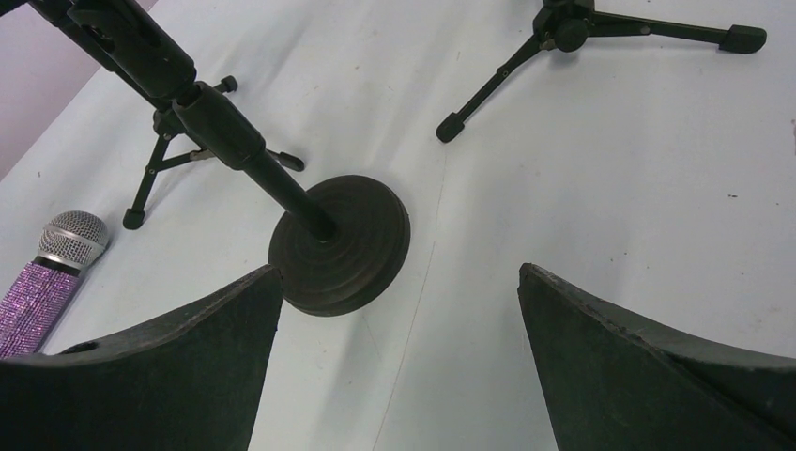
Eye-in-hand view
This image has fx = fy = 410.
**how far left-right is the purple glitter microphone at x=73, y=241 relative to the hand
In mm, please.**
Roughly 302 millimetres left.

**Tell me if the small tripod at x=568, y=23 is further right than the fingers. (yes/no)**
yes

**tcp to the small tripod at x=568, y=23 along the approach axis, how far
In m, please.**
Around 0.206 metres to go.

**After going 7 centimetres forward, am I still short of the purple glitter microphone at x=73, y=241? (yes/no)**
yes

